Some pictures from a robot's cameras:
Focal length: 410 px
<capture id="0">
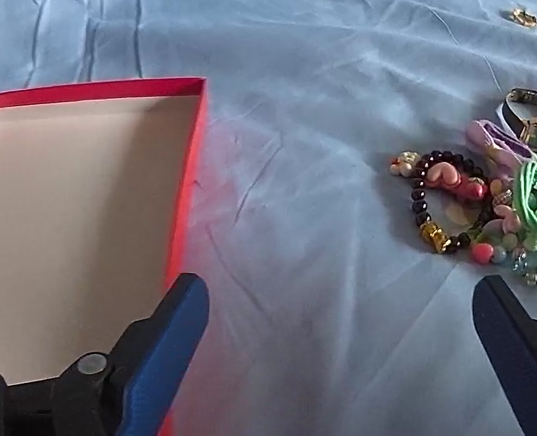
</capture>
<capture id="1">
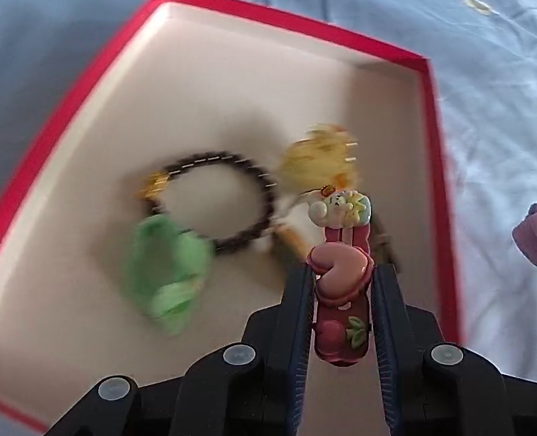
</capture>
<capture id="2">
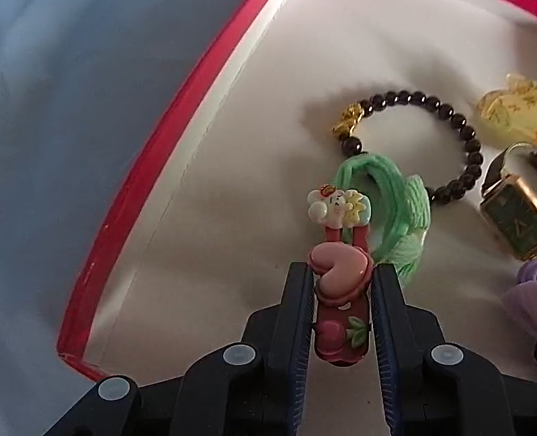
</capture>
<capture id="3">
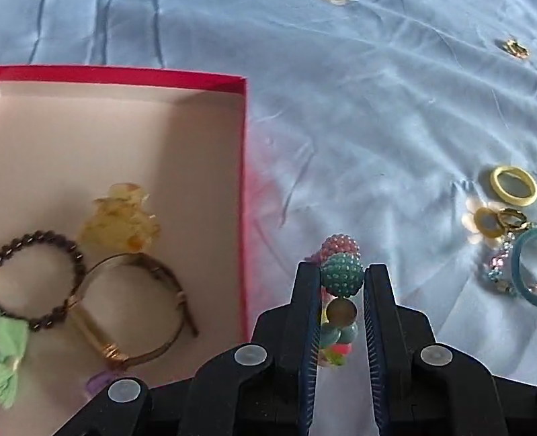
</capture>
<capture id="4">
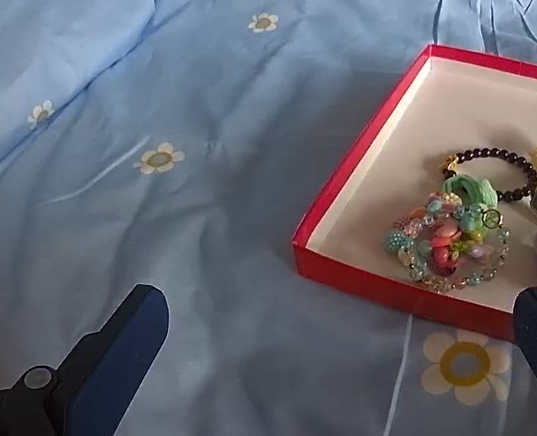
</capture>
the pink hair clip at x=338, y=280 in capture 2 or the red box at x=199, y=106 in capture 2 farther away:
red box
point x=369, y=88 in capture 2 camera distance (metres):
0.19
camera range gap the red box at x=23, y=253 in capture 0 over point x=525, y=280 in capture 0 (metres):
0.05
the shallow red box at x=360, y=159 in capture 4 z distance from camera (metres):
0.28
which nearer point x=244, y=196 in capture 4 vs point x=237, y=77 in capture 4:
point x=244, y=196 in capture 4
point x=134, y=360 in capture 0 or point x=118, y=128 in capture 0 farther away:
point x=118, y=128 in capture 0
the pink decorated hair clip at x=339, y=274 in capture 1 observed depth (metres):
0.12
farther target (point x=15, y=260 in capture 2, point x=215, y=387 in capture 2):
point x=15, y=260 in capture 2
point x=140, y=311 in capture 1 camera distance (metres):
0.18
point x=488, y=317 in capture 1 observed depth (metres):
0.19
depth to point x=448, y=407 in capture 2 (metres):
0.07
